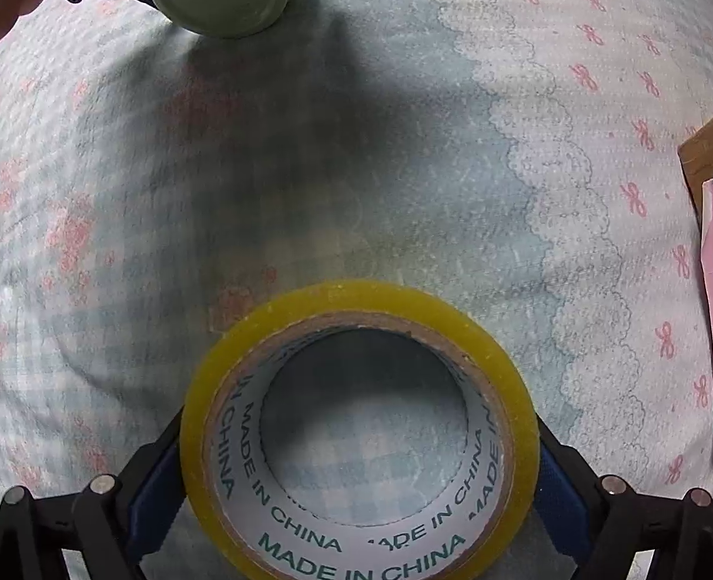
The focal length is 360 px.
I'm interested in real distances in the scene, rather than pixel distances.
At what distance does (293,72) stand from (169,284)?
100mm

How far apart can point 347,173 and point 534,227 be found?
69mm

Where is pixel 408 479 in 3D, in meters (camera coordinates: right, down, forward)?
(0.018, 0.065, 0.111)

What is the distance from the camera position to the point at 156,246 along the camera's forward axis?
0.417 feet

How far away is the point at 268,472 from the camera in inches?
4.37

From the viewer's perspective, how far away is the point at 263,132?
129 millimetres

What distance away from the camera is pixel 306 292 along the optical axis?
8.3 centimetres

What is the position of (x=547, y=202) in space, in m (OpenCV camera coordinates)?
(0.070, -0.033, 0.117)

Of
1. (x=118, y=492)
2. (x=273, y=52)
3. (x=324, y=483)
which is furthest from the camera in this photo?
(x=273, y=52)

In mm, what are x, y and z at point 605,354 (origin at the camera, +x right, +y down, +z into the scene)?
(92, 23, 109)

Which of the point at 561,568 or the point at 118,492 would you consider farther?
the point at 561,568

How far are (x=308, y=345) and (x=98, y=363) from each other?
0.10 meters

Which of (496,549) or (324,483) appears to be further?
(324,483)

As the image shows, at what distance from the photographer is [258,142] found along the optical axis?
128 mm

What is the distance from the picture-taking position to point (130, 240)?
12.8 centimetres

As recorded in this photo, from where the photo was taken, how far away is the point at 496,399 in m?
0.08

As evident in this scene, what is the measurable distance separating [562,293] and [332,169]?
0.305ft

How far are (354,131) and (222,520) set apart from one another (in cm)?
13.5

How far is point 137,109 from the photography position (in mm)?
136

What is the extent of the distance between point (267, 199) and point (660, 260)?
0.528ft

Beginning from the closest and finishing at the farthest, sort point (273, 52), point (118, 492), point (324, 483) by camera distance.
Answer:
point (118, 492), point (324, 483), point (273, 52)

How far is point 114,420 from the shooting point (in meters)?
0.12

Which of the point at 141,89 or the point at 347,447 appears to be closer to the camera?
the point at 347,447
